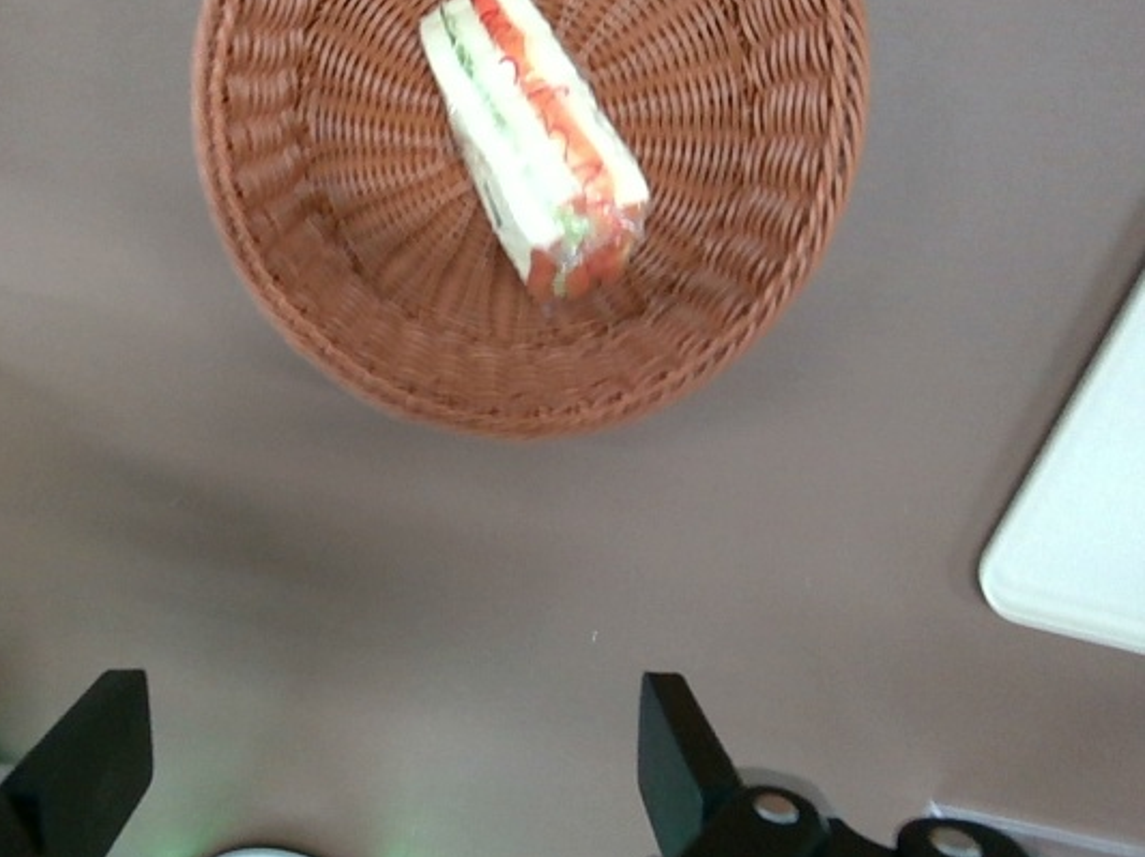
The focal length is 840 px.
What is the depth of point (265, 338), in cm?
46.8
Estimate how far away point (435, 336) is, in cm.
43.6
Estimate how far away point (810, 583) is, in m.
0.50
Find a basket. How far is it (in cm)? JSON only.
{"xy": [707, 7], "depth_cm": 37.8}
